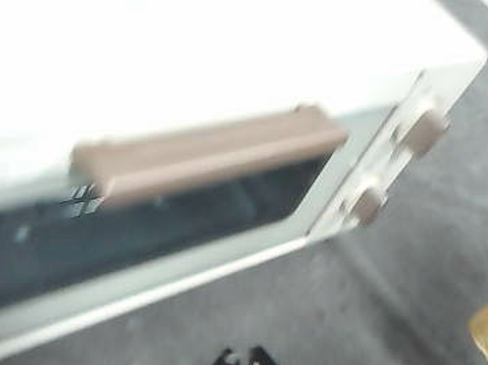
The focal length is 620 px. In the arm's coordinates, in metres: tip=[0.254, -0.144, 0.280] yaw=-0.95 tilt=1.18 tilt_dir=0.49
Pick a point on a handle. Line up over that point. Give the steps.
Handle: pixel (207, 152)
Where the gripper would land: below the image
Gap right in the image ≈ 0.001 m
Gap up in the image ≈ 0.135 m
Image right, in the arm's axes = (cos(yaw), sin(yaw)) = (cos(-0.95), sin(-0.95)) = (0.582, -0.813)
Image up, in the arm's axes = (-sin(yaw), cos(yaw)) = (0.813, 0.582)
Move = gap right × image right + gap up × image up = 0.001 × (0.582, -0.813) + 0.135 × (0.813, 0.582) = (0.110, 0.078) m
Goal = tip + move = (0.254, -0.144) + (0.110, 0.078) = (0.364, -0.066) m
Length of the move = √(0.110² + 0.078²) = 0.135 m
Lined up before the move (within 0.02 m)? 0.135 ≥ 0.02, so no
